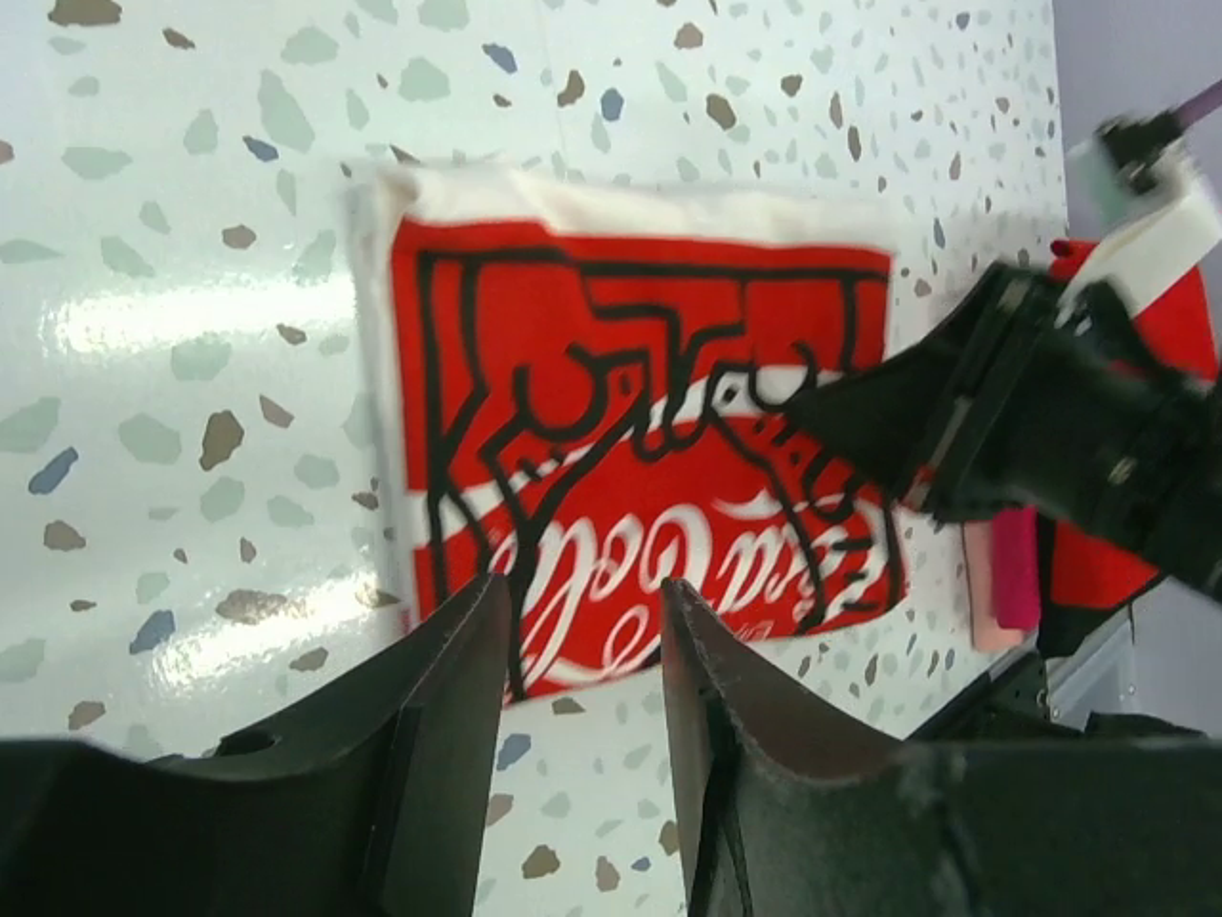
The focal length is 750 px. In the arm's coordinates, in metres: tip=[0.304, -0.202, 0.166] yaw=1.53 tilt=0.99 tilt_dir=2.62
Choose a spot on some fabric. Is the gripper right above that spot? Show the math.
Fabric: at (604, 342)
Where the gripper would land: (351, 524)
Error right in the picture ~ 0.095 m
Error up in the picture ~ 0.073 m
Picture right, in the arm's axes = (cos(yaw), sin(yaw)) = (cos(1.53), sin(1.53)) = (0.041, 0.999)
Picture up, in the arm's axes = (-sin(yaw), cos(yaw)) = (-0.999, 0.041)
Move = error right * picture right + error up * picture up = 0.095 * (0.041, 0.999) + 0.073 * (-0.999, 0.041) = (-0.069, 0.098) m
Goal = tip + move = (0.304, -0.202) + (-0.069, 0.098) = (0.235, -0.104) m
Length of the move = sqrt((-0.069)**2 + 0.098**2) = 0.120 m
Lined up (within 0.02 m)? 0.120 >= 0.02, so no
